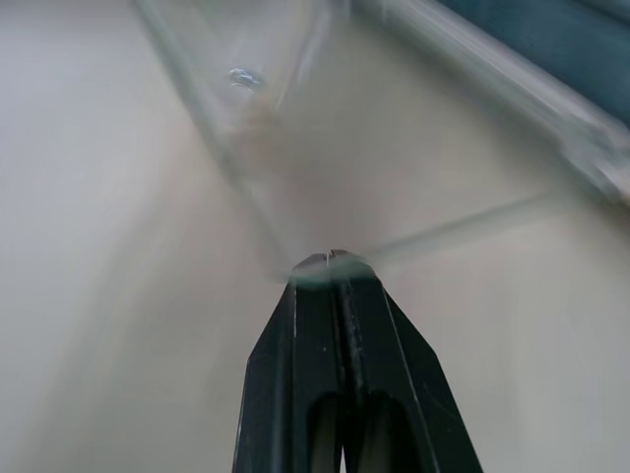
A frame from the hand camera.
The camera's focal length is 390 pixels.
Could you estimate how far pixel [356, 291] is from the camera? 7.2 centimetres
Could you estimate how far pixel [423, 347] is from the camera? 6.5 centimetres
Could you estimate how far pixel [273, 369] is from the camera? 6.1 centimetres
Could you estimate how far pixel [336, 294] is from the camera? 7.3 centimetres
